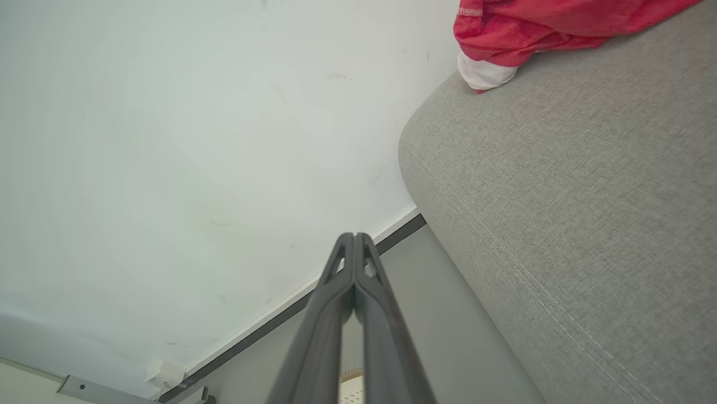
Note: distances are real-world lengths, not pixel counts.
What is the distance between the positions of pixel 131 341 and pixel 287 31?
994mm

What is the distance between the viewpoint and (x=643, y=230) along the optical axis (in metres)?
0.14

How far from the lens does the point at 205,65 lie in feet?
1.56

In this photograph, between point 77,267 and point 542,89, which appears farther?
point 77,267

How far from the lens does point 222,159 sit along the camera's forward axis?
571 mm

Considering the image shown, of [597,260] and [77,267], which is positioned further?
[77,267]

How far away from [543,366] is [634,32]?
262 millimetres

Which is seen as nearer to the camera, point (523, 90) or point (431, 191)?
point (523, 90)

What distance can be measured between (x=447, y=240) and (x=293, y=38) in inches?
17.31

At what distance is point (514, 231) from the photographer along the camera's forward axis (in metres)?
0.21

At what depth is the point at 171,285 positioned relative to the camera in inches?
28.89

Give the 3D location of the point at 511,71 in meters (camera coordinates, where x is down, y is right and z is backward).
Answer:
(-0.154, 0.157, -0.271)

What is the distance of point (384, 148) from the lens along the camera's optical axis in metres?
0.62

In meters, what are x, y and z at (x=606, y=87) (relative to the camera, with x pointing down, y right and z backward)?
(-0.101, 0.187, -0.193)

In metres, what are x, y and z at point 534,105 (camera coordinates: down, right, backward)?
(-0.106, 0.160, -0.238)

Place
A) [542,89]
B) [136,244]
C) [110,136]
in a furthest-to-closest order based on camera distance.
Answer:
1. [136,244]
2. [110,136]
3. [542,89]

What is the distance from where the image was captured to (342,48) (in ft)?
1.62

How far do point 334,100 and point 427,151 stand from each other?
11.04 inches

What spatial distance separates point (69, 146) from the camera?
0.51 metres

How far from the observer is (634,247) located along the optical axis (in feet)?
0.47

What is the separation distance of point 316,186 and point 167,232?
0.38 metres

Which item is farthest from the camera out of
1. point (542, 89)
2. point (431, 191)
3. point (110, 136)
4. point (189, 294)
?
point (189, 294)

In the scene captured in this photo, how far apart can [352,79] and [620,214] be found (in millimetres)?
492
